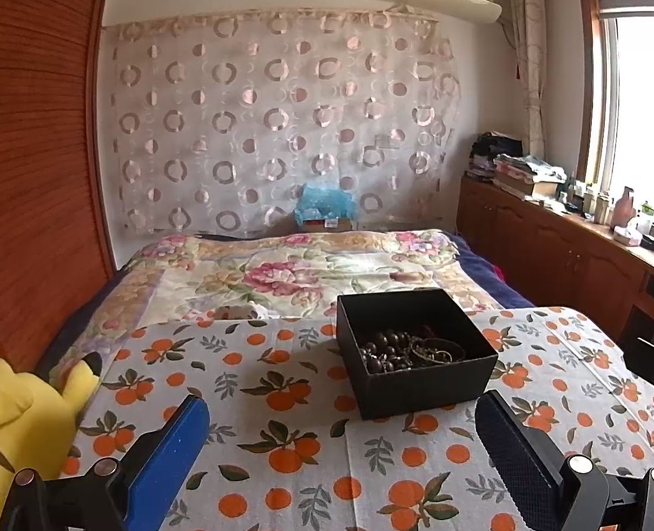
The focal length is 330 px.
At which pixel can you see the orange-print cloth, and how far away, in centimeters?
(322, 503), 19.5 centimeters

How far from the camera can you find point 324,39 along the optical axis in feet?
5.665

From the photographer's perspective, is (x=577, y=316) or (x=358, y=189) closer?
(x=577, y=316)

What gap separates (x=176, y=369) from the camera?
0.322m

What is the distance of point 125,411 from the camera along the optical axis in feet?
0.856

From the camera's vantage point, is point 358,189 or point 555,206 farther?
point 358,189

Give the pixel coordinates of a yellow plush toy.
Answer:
[3,454]

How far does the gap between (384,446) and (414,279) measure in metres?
0.967

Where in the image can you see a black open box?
(414, 354)

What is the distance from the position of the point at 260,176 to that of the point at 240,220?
12.56 inches

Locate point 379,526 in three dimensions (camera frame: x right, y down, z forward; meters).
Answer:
(0.035, 0.179, 0.176)

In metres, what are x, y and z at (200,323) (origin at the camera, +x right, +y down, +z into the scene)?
(-0.161, 0.070, 0.396)

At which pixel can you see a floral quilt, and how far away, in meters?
(301, 270), 1.226 meters

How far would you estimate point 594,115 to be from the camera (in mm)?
1342

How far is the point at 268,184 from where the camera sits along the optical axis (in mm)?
2057

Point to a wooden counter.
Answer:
[587,254]

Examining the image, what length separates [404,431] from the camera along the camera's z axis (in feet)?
0.839

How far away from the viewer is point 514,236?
1.701m

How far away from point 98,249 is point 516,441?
1.355 meters

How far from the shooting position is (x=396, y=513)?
0.185 metres

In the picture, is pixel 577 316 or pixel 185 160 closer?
pixel 577 316

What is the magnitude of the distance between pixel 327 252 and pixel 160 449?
131.9 cm
